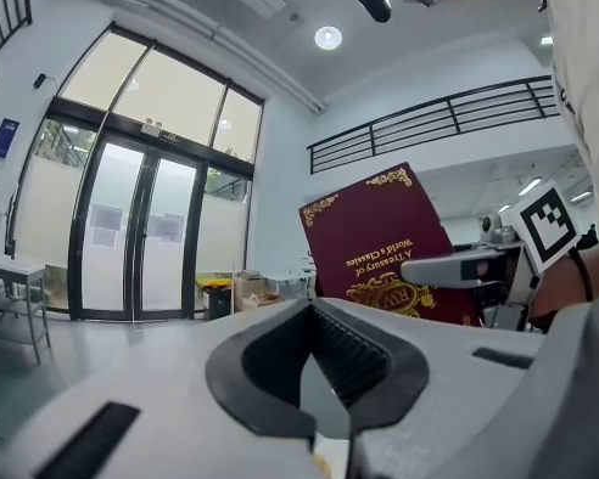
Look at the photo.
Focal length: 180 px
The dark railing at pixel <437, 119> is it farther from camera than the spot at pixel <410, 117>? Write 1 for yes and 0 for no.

0

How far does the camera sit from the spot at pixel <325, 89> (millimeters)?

3805 mm

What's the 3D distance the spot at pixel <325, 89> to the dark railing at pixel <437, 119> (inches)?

119.2 in

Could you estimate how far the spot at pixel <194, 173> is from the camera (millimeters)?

2566 mm

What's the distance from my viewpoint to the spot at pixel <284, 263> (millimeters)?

3598 mm

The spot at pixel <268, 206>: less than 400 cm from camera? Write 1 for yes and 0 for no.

1

